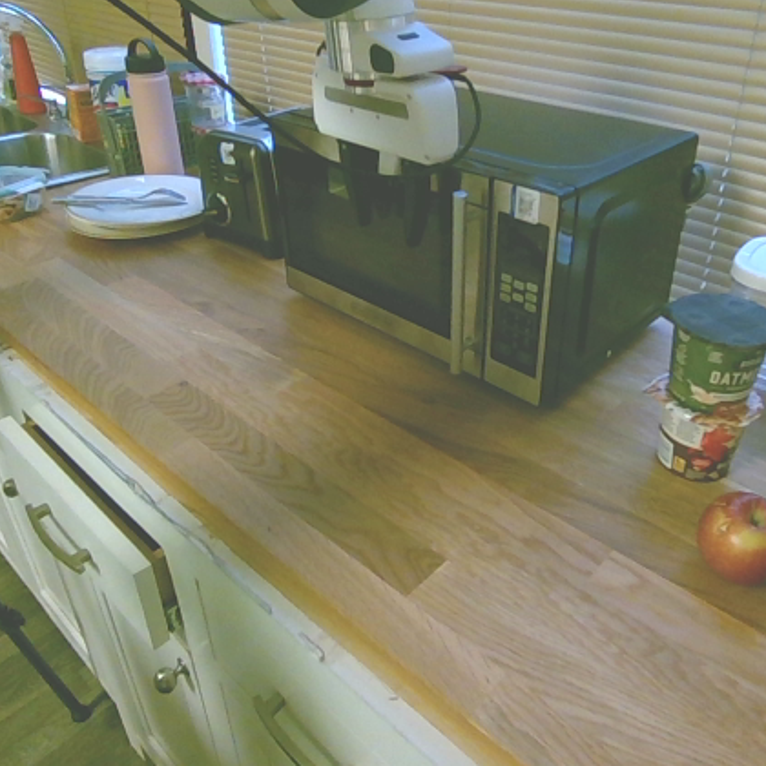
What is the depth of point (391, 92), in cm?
66.2
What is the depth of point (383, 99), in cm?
68.2
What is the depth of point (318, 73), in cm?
74.9
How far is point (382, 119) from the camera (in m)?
0.69
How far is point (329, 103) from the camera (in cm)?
75.4
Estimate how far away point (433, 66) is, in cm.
63.4
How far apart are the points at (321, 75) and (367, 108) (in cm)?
8.0
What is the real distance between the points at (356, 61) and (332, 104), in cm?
10.3
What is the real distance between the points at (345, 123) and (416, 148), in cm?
11.7
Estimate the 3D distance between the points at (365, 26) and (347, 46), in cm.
2.5
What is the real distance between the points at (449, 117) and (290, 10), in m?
0.16
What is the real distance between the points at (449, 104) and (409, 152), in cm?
5.8
